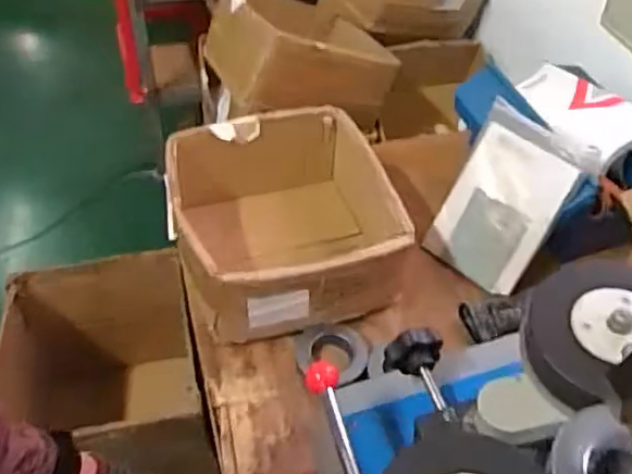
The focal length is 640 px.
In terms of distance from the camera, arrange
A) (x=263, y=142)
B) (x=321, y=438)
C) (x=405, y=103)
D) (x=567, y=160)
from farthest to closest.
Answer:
(x=405, y=103) → (x=263, y=142) → (x=567, y=160) → (x=321, y=438)

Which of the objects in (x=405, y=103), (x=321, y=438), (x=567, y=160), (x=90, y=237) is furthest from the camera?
(x=90, y=237)

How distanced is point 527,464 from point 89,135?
7.026ft

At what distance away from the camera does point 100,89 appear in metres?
2.337

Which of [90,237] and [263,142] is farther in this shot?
[90,237]

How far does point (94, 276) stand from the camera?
3.595 ft

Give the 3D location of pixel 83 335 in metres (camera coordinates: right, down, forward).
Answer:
(-0.433, 0.183, 1.208)

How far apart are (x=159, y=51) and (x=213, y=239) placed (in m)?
1.232

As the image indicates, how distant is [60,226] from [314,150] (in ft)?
3.743

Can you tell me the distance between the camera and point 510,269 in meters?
1.064

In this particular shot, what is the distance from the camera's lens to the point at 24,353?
114.1 cm

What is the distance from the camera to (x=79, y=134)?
2.293 metres

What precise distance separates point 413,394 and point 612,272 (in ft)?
0.876

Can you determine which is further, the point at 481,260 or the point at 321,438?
the point at 481,260

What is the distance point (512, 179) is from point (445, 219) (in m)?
0.133

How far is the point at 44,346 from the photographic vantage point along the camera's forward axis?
1.170m

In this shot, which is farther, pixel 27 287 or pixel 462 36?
pixel 462 36

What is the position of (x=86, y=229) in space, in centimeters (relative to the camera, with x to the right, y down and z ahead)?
(-68.9, -2.2, 193.5)

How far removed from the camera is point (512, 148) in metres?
1.045

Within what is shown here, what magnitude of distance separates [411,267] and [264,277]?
0.341m

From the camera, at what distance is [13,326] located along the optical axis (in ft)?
3.746

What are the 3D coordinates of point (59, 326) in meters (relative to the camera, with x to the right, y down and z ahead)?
(-0.469, 0.164, 1.185)

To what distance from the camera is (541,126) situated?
3.378 ft
